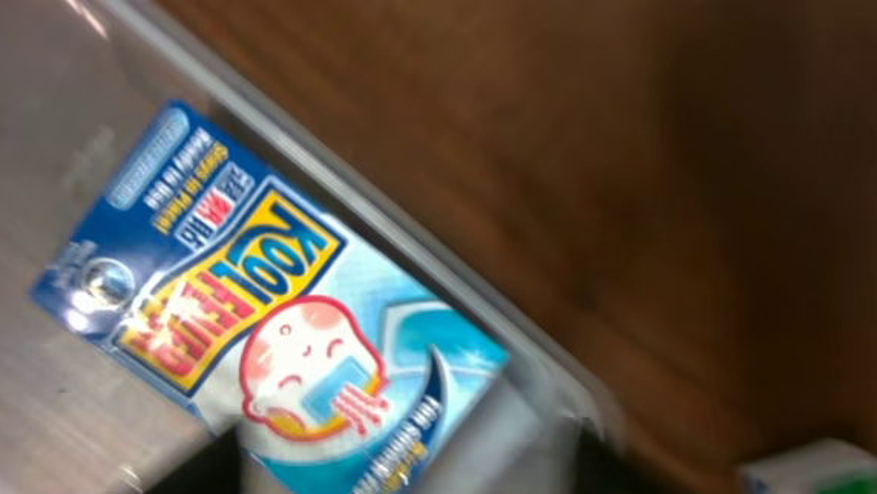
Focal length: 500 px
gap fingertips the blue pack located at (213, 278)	13.4 centimetres.
